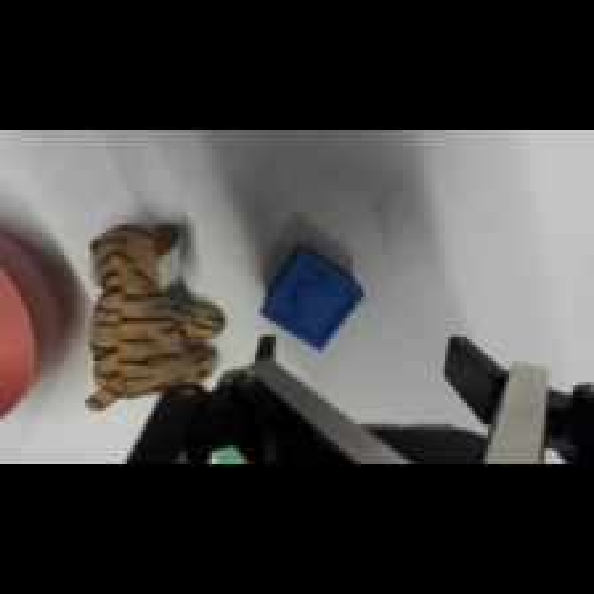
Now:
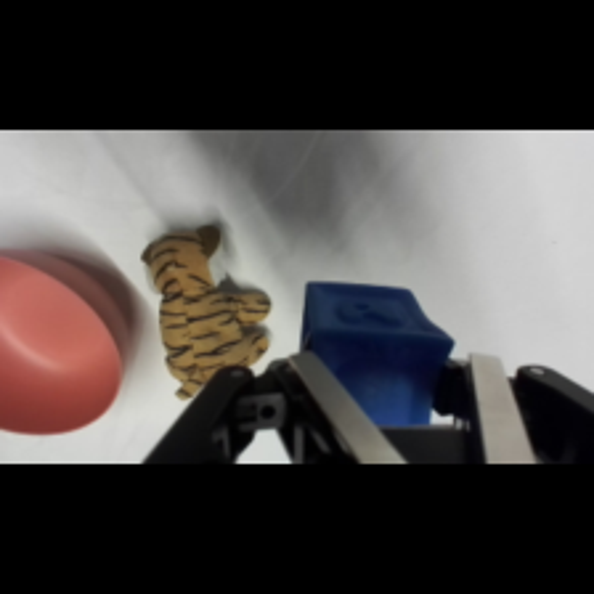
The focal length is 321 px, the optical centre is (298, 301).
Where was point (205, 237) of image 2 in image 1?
[162, 234]
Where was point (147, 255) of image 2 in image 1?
[95, 244]
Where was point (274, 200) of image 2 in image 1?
[246, 213]
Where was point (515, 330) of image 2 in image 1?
hidden
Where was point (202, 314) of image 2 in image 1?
[140, 316]
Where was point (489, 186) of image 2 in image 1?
[465, 239]
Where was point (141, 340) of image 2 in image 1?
[75, 340]
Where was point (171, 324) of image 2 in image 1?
[101, 322]
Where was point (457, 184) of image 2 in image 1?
[434, 231]
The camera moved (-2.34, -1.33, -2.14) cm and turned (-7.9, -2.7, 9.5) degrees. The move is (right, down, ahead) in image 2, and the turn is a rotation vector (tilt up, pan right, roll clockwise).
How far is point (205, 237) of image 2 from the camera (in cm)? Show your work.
In image 1: (162, 234)
Lens distortion: small
With the camera's turn undone = (162, 234) rotated by (7.9, 2.7, -9.5) degrees = (162, 211)
Disparity in x = 162 − 205 = -43 px
Pixels from centre = 162 − 298 = -136 px
Depth = (focal length × move right − pixels from centre × move ahead) ÷ disparity = (321 × (-2.34) − (-136) × (-2.14)) ÷ (-43) = (-751.14 − 291.04) ÷ (-43) = -1042.18 ÷ (-43) = 24.2 cm
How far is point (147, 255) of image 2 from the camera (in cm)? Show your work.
In image 1: (95, 244)
Lens distortion: small
With the camera's turn undone = (95, 244) rotated by (7.9, 2.7, -9.5) degrees = (100, 233)
Disparity in x = 100 − 147 = -47 px
Pixels from centre = 100 − 298 = -198 px
Depth = (focal length × move right − pixels from centre × move ahead) ÷ disparity = (321 × (-2.34) − (-198) × (-2.14)) ÷ (-47) = (-751.14 − 423.72) ÷ (-47) = -1174.86 ÷ (-47) = 25.0 cm
